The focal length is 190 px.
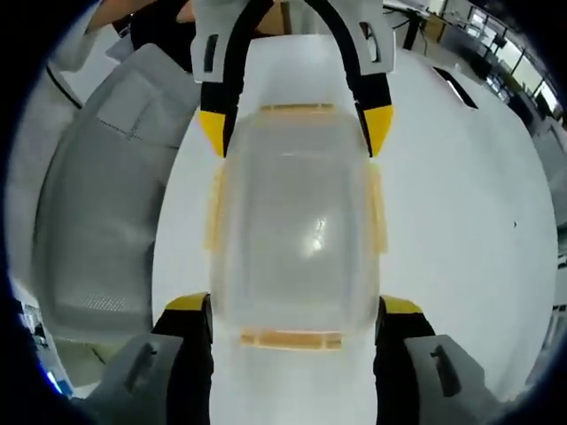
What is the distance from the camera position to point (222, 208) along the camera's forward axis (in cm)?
18.9

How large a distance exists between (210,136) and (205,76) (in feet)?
0.153

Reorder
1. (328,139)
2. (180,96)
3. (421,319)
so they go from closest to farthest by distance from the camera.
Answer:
(421,319) < (328,139) < (180,96)

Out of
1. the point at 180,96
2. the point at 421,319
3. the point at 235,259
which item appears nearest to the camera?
the point at 421,319

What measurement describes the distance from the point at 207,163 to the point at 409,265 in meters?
0.266

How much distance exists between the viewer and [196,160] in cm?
22.2

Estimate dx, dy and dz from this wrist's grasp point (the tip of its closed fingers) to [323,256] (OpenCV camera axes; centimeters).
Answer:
(1.9, -1.8, 4.1)

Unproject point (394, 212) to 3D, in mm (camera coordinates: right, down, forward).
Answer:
(111, -3, 180)

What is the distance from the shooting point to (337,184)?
0.188 metres

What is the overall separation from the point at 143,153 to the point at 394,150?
346mm

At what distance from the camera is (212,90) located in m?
0.094

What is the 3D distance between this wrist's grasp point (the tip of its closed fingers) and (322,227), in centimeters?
6.9

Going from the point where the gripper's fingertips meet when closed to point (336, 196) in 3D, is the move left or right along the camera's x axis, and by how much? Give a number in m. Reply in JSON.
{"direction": "right", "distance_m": 0.035}

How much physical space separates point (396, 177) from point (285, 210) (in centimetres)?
13.3

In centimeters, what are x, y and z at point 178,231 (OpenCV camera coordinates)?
(-13.5, 1.9, 19.7)

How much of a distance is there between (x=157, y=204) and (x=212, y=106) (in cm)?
19.8

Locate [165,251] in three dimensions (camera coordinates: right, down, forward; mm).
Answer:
(-155, 45, 192)

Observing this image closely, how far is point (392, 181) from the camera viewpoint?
0.620 ft

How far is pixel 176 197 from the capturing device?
21.0 centimetres

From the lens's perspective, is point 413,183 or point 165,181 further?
point 165,181

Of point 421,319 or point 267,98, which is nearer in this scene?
point 421,319

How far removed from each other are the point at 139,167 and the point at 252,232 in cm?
20.0

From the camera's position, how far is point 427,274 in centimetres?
15.8

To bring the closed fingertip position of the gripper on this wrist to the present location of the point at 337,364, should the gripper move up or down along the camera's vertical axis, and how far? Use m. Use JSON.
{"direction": "down", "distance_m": 0.097}

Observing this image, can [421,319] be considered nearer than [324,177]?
Yes

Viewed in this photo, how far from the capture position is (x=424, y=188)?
18.4 centimetres

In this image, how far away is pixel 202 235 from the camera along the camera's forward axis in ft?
0.631
